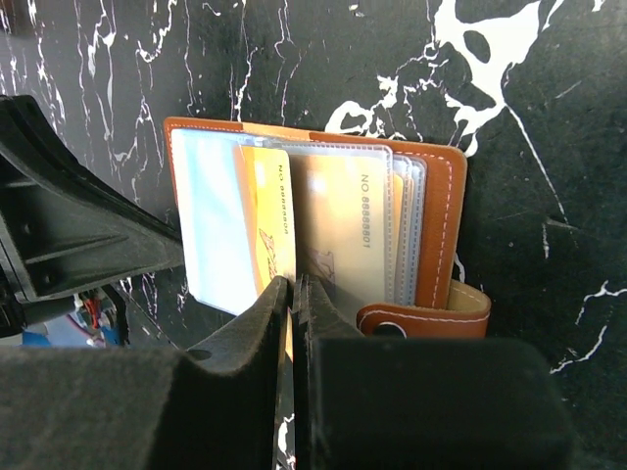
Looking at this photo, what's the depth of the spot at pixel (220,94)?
17.6 cm
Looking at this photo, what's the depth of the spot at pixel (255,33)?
15.2 cm
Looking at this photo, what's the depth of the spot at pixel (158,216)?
25.3 cm
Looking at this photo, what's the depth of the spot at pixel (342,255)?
13.8 cm
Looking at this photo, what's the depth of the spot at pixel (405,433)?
2.9 cm
